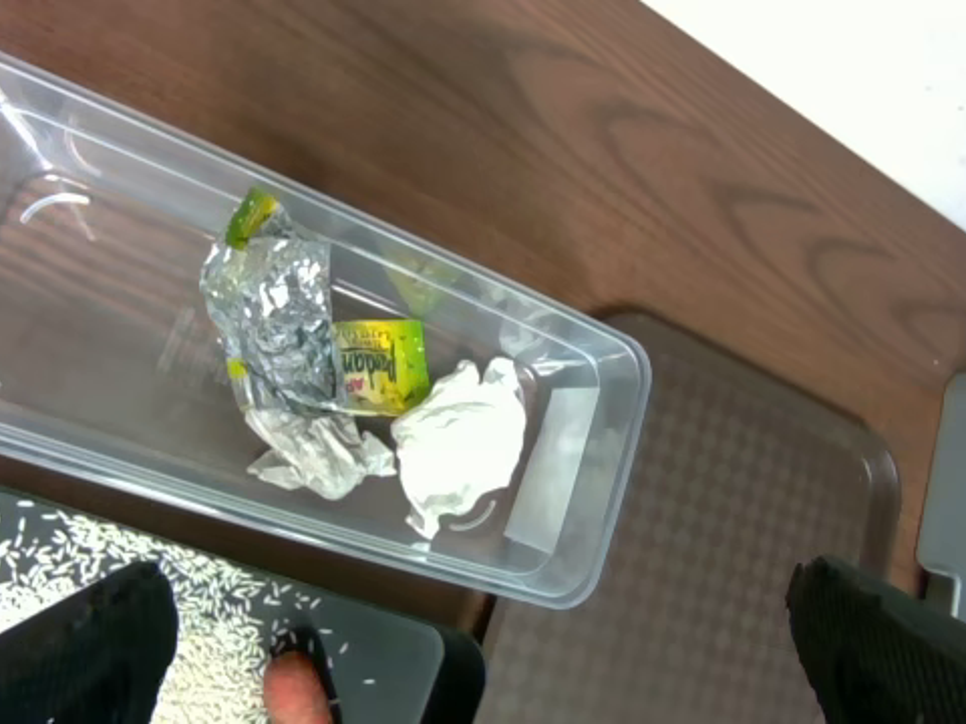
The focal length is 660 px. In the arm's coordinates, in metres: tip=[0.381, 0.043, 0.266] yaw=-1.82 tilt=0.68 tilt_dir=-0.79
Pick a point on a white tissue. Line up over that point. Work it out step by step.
White tissue: pixel (457, 435)
Where the gripper would land: (278, 483)
Offset right in the picture: about 0.090 m
Offset up in the picture: about 0.025 m
Picture right, in the arm's axes = (cos(yaw), sin(yaw)) = (cos(-1.82), sin(-1.82)) = (-0.247, -0.969)
Picture up, in the arm's axes = (-sin(yaw), cos(yaw)) = (0.969, -0.247)
Move = offset right * picture right + offset up * picture up = 0.090 * (-0.247, -0.969) + 0.025 * (0.969, -0.247) = (0.002, -0.093) m
New position = tip + move = (0.381, 0.043) + (0.002, -0.093) = (0.383, -0.050) m
Distance to move = sqrt(0.002^2 + (-0.093)^2) = 0.093 m
Already lined up (within 0.02 m)? 0.093 >= 0.02, so no
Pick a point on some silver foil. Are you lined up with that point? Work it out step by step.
Silver foil: pixel (264, 282)
Where the gripper would land: (278, 483)
Offset right in the picture: about -0.016 m
Offset up in the picture: about 0.088 m
Picture right, in the arm's axes = (cos(yaw), sin(yaw)) = (cos(-1.82), sin(-1.82)) = (-0.247, -0.969)
Picture up, in the arm's axes = (-sin(yaw), cos(yaw)) = (0.969, -0.247)
Move = offset right * picture right + offset up * picture up = -0.016 * (-0.247, -0.969) + 0.088 * (0.969, -0.247) = (0.089, -0.006) m
New position = tip + move = (0.381, 0.043) + (0.089, -0.006) = (0.470, 0.037) m
Distance to move = sqrt(0.089^2 + (-0.006)^2) = 0.089 m
Lined up (within 0.02 m)? 0.089 >= 0.02, so no
